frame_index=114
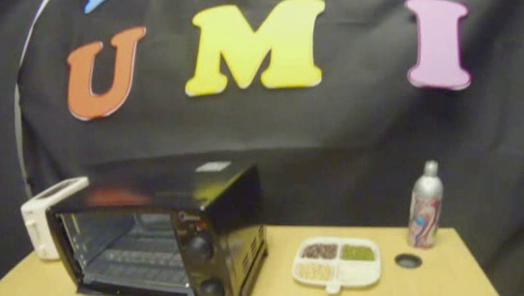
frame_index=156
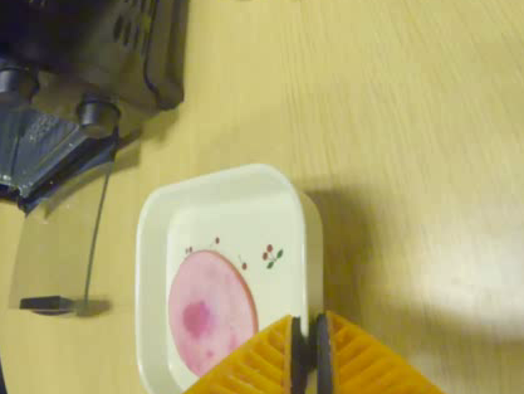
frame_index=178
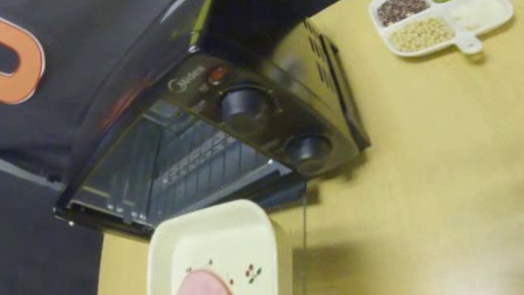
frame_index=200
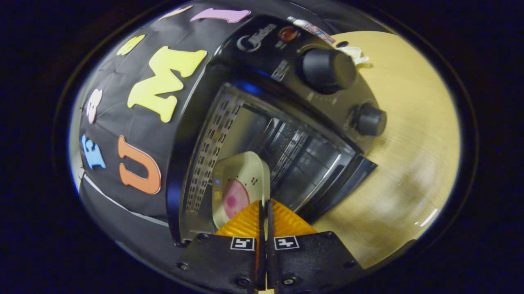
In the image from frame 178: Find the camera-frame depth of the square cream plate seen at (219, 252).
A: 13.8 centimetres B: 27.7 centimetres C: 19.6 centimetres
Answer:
C
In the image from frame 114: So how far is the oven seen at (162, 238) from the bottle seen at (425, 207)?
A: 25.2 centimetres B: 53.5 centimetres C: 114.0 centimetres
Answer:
B
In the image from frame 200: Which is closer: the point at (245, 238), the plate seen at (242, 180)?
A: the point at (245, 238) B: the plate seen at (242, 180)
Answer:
A
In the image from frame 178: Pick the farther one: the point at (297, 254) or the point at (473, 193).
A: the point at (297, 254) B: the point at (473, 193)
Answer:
A
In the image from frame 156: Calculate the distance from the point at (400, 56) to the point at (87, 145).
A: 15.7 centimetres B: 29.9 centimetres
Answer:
B
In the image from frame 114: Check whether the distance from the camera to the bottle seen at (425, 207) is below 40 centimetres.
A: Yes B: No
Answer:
B
